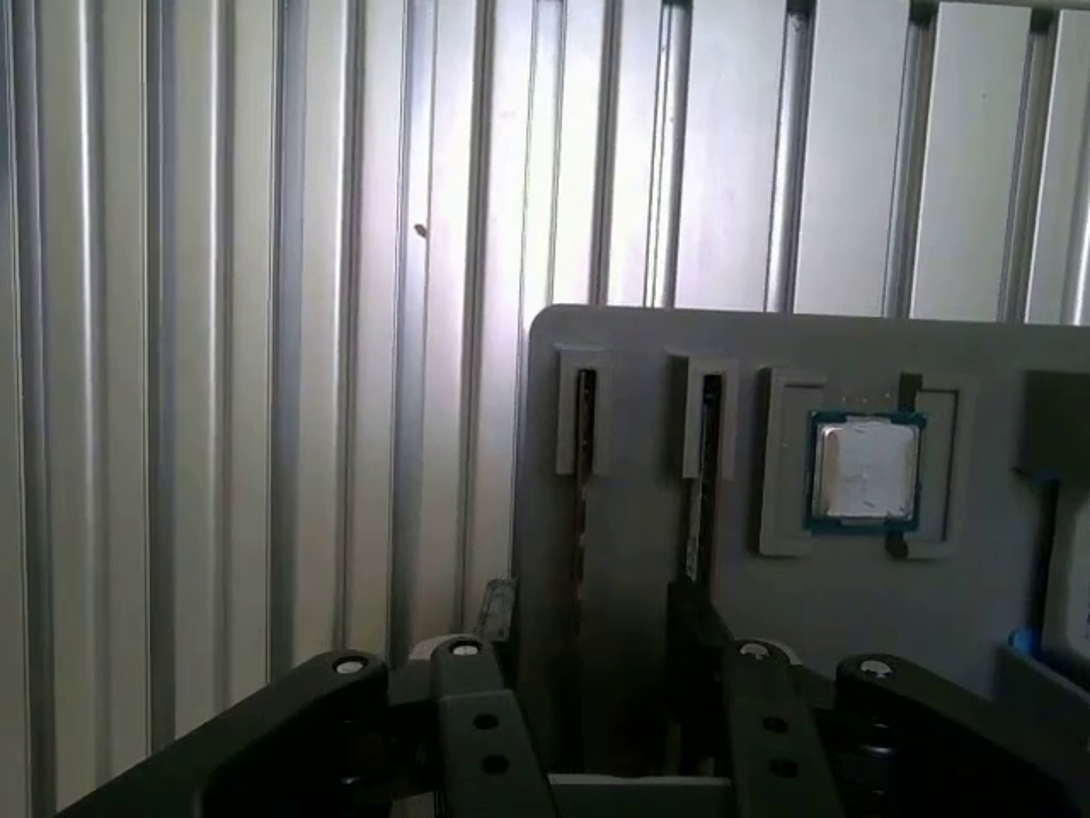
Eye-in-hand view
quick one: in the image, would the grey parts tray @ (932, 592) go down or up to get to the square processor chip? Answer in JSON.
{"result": "up"}

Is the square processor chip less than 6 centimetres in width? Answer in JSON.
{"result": true}

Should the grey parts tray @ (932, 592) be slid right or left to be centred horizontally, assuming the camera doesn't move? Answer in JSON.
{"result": "left"}

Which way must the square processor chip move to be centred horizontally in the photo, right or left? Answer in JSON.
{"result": "left"}

